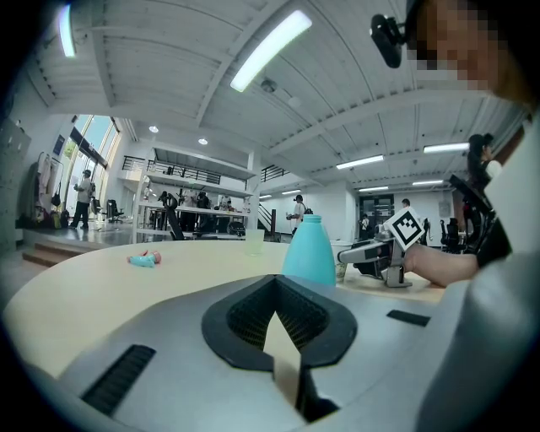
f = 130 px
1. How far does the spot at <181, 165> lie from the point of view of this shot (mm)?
Maybe 2110 millimetres.
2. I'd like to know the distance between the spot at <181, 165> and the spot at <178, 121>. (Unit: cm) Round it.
Best guess: 95 centimetres.
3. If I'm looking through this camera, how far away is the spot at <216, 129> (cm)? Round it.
239 centimetres.
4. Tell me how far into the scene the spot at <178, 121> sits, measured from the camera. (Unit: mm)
1884 millimetres or so.
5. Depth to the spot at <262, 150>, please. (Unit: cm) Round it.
I'd say 330 centimetres.
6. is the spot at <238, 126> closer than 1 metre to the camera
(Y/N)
N
